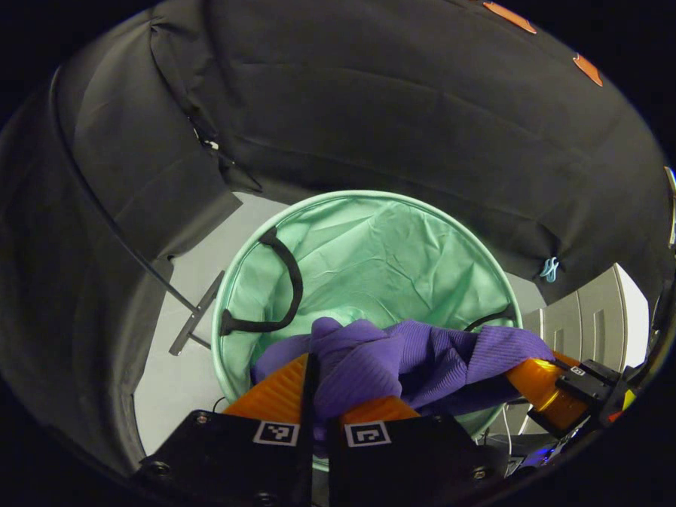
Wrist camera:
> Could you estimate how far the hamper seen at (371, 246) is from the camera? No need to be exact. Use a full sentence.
The hamper seen at (371, 246) appears at a camera distance of 12 in.
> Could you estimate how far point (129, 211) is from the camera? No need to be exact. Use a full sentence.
Point (129, 211) appears at a camera distance of 17 in.
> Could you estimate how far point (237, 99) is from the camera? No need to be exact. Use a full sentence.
Point (237, 99) appears at a camera distance of 19 in.
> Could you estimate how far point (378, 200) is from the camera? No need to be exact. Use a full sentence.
Point (378, 200) appears at a camera distance of 10 in.
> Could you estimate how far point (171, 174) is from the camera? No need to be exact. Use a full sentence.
Point (171, 174) appears at a camera distance of 20 in.
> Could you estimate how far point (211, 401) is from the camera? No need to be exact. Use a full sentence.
Point (211, 401) appears at a camera distance of 15 in.
